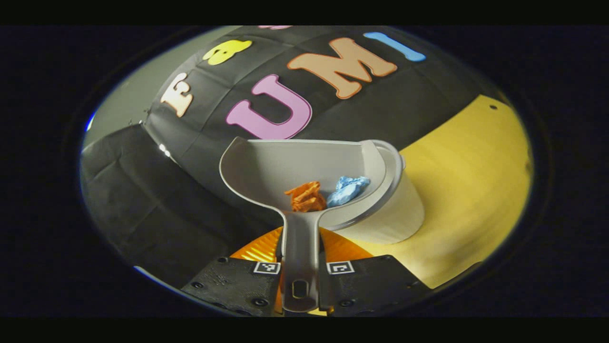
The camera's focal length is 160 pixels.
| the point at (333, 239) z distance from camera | 105 mm |
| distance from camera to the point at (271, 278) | 53 mm |
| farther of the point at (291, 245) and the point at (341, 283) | The point at (291, 245) |
